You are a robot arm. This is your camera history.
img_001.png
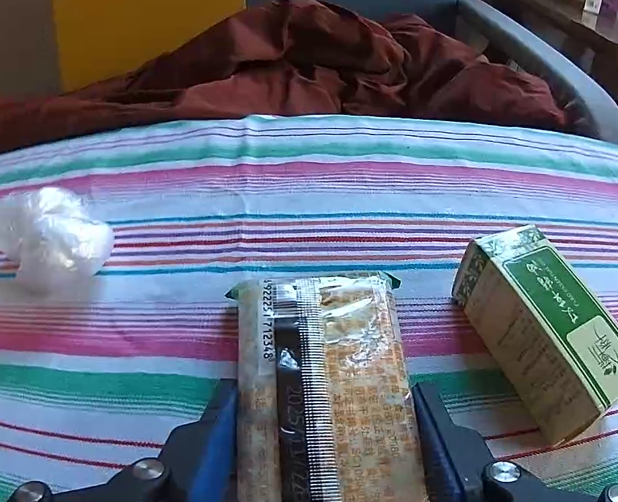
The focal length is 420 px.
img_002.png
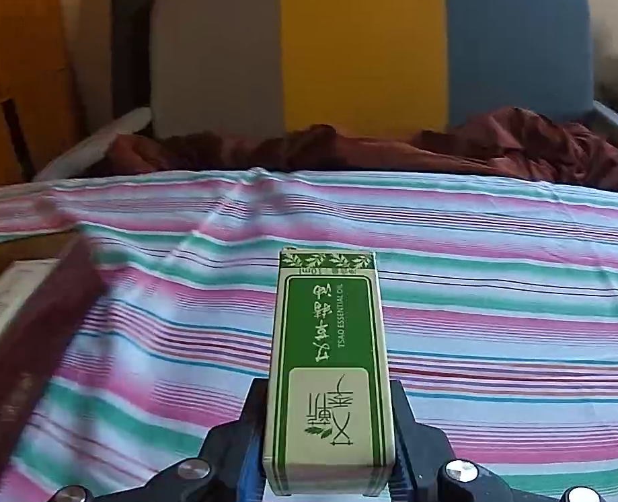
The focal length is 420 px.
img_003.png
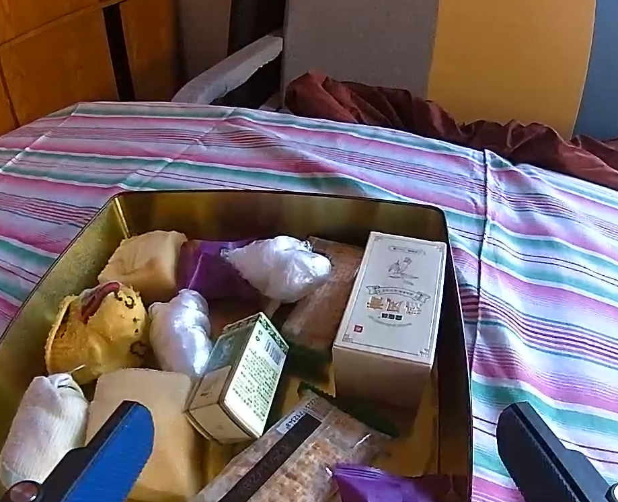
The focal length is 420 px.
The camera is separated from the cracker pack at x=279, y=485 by 6.4 inches.
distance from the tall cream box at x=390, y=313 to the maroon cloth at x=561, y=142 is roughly 16.0 inches
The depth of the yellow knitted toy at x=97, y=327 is 8.7 inches.
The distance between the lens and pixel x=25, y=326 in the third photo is 9.0 inches.
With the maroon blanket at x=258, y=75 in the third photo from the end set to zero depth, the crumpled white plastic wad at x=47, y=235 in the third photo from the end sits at -8.0 inches.
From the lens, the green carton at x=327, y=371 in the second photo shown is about 3.9 inches away.
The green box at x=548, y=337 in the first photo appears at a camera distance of 4.1 inches.
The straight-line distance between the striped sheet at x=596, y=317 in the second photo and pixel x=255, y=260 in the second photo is 10.1 inches.
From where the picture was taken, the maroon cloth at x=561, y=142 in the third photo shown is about 17.7 inches away.
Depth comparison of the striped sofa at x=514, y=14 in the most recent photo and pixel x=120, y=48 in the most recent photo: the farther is pixel x=120, y=48 in the most recent photo.
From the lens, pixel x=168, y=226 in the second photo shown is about 14.9 inches away.
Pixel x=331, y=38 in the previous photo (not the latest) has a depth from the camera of 33.7 inches.
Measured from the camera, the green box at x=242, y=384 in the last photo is 7.5 inches away.
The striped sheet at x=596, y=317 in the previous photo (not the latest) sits 9.3 inches from the camera.
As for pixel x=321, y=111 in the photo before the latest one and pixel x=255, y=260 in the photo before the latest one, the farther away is pixel x=321, y=111 in the photo before the latest one.
